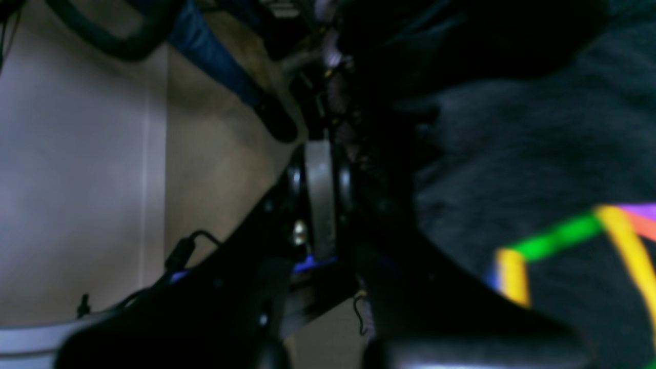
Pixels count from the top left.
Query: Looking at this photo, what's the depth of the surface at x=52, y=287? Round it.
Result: approximately 104 cm
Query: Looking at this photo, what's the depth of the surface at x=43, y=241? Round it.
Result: approximately 104 cm
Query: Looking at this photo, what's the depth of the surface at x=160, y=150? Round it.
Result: approximately 142 cm
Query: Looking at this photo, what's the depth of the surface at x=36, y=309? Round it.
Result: approximately 99 cm
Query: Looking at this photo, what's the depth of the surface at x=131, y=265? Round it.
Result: approximately 127 cm
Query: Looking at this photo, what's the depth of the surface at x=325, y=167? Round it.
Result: approximately 10 cm
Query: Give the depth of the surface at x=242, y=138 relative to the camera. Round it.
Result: approximately 124 cm
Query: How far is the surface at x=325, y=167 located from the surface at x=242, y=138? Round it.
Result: approximately 123 cm
